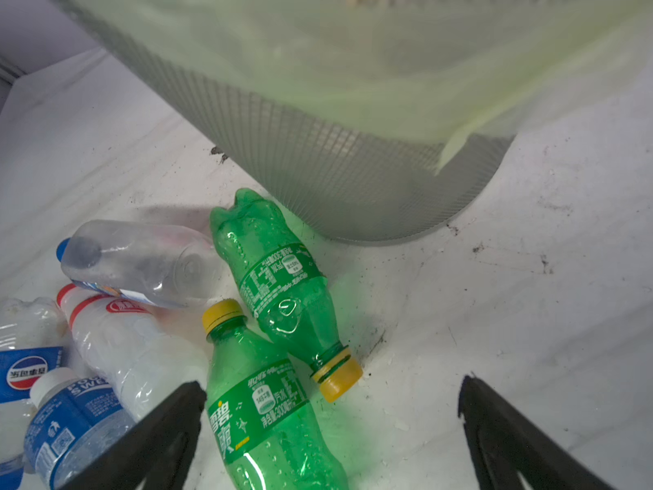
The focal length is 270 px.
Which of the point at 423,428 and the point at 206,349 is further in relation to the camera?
the point at 206,349

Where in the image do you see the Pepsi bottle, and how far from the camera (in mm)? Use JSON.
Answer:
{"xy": [13, 373], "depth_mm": 252}

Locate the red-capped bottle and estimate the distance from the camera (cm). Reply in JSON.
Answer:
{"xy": [123, 340], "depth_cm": 21.6}

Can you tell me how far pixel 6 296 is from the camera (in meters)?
0.359

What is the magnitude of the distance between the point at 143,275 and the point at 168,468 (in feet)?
0.562

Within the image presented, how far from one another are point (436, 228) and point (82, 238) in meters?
0.318

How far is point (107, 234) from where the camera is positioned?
0.251m

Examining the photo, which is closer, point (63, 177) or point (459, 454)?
point (459, 454)

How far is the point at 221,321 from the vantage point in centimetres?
20.7

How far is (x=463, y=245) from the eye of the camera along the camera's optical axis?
0.214 meters

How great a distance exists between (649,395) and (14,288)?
0.626 m

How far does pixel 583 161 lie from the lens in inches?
8.11

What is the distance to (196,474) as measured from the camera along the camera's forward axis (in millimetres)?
224

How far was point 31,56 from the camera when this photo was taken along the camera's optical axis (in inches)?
20.99

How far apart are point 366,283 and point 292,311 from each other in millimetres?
73

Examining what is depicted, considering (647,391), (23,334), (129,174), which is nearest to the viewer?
(647,391)

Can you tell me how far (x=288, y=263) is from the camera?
19.0 centimetres

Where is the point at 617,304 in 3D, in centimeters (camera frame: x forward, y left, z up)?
(17.7, -18.9, -3.6)

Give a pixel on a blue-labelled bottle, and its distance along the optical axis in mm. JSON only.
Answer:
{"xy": [73, 419], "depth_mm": 204}

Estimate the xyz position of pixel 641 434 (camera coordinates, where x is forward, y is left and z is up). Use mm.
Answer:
(158, -180, -101)
